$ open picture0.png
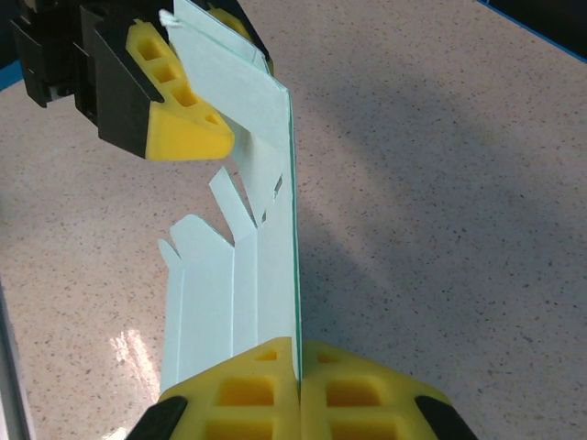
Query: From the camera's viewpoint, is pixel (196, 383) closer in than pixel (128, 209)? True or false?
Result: True.
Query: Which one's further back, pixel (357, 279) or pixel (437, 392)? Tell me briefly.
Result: It would be pixel (357, 279).
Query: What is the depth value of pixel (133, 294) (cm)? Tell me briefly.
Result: 37.9 cm from the camera.
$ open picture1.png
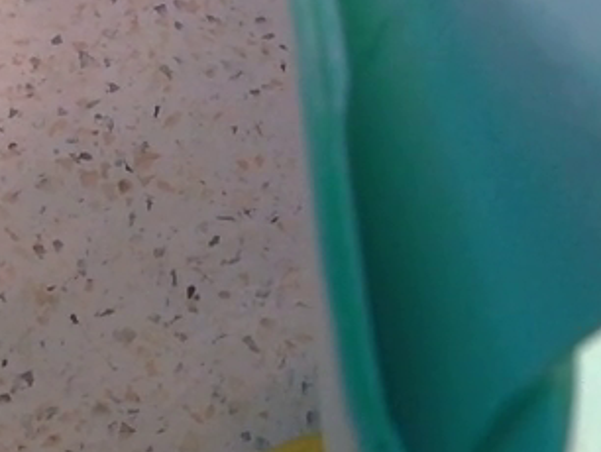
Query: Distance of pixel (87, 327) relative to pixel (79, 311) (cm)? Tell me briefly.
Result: About 0.3 cm, straight-line.
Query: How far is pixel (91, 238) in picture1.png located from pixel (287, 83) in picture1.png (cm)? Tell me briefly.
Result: That's roughly 5.0 cm.
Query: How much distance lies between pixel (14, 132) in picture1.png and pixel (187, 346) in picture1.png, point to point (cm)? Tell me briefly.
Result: approx 5.4 cm
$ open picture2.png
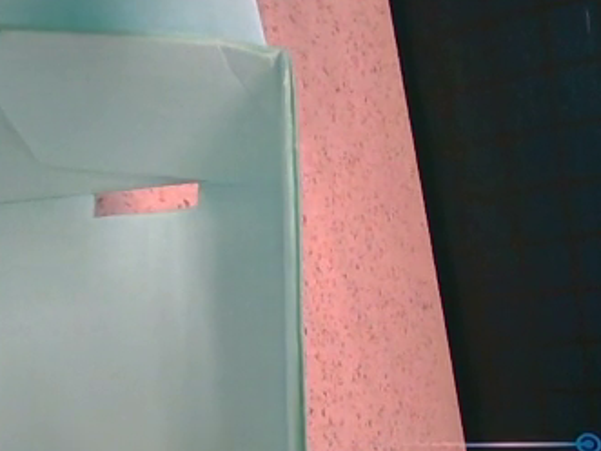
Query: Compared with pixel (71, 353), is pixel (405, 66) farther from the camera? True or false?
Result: True.
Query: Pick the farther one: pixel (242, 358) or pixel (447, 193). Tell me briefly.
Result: I'd go with pixel (447, 193).
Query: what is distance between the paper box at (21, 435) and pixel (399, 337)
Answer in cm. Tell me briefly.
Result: That's roughly 32.0 cm.
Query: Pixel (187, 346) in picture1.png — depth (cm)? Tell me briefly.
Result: 13.8 cm.
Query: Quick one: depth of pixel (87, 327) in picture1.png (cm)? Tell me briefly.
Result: It's roughly 13.8 cm from the lens.
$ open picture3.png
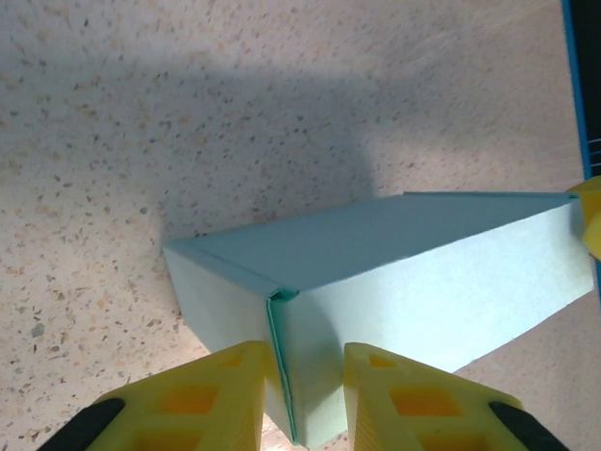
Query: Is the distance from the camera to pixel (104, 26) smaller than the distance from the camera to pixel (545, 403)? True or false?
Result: True.
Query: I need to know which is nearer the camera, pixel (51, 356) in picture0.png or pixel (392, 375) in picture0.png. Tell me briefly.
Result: Pixel (392, 375) in picture0.png is in front.
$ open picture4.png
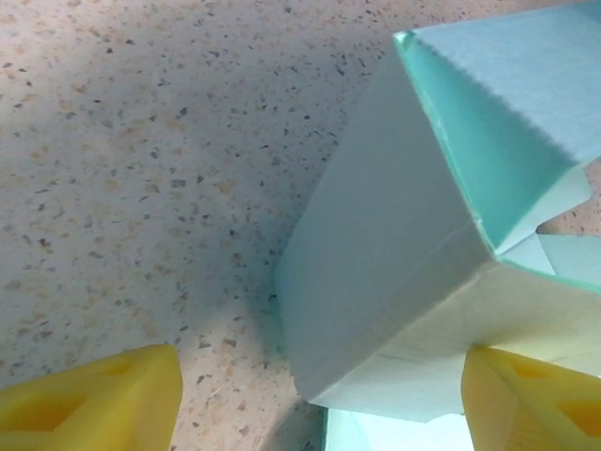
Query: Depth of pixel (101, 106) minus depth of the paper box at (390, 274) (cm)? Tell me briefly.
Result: That's about 6.3 cm.
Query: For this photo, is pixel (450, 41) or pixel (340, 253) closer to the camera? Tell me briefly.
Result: That's pixel (450, 41).
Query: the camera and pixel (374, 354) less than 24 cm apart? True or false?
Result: True.
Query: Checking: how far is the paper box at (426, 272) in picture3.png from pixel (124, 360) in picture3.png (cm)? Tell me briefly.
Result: About 13.4 cm apart.
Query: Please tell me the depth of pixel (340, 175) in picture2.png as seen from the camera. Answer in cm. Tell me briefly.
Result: I'd say 38.4 cm.
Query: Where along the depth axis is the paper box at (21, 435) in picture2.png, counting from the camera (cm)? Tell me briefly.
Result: The paper box at (21, 435) in picture2.png sits about 13.5 cm away.
